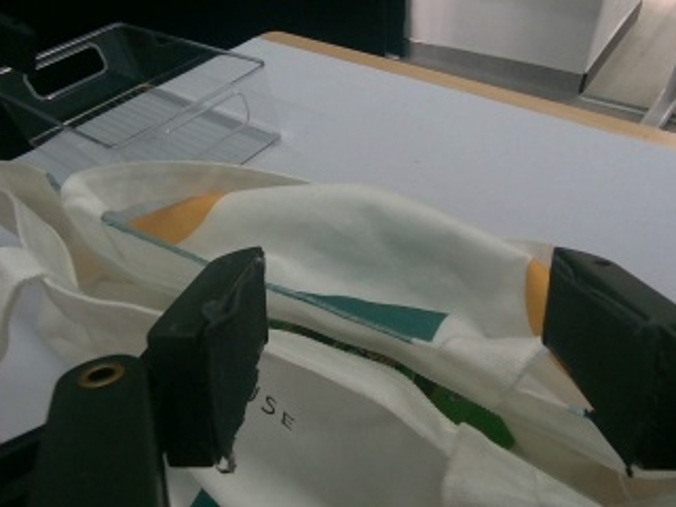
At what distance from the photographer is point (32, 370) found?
1.003 ft

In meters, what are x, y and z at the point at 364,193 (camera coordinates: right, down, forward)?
(0.016, -0.035, 0.265)

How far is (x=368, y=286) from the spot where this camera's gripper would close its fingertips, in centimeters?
15.7

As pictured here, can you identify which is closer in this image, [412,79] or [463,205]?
[463,205]

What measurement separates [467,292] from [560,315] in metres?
0.163

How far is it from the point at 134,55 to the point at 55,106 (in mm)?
106

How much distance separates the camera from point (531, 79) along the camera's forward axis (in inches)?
66.24

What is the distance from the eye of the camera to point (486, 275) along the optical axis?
24.1 cm

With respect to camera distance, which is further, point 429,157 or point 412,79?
point 412,79

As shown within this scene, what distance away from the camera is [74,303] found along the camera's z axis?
190 millimetres

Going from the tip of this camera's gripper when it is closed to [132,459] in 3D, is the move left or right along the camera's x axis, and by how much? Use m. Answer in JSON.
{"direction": "left", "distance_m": 0.039}

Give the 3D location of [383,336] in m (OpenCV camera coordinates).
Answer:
(0.018, 0.033, 0.182)

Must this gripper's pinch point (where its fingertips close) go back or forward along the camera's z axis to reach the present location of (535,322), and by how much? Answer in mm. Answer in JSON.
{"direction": "forward", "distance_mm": 115}

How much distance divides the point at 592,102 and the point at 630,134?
4.400ft

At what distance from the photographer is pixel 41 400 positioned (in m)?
0.290

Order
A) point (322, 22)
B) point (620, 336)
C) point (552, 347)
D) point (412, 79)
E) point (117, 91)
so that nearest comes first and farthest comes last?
point (620, 336)
point (552, 347)
point (412, 79)
point (117, 91)
point (322, 22)

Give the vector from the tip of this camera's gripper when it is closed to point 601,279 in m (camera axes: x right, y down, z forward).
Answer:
(0.032, -0.002, -0.031)

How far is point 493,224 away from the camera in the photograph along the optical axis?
343 mm

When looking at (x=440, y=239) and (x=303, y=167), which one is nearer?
(x=440, y=239)

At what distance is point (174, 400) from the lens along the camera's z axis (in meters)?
0.070

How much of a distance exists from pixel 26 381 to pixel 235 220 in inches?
6.70

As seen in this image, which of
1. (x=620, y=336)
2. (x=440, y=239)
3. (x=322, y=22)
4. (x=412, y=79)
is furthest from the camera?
(x=322, y=22)

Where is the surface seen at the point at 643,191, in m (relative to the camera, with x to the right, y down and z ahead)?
(0.242, -0.049, 0.347)

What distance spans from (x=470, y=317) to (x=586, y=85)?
68.11 inches

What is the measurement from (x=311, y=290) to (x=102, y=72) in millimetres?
459

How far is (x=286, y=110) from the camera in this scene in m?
0.497

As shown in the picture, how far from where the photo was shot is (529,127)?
0.425 metres
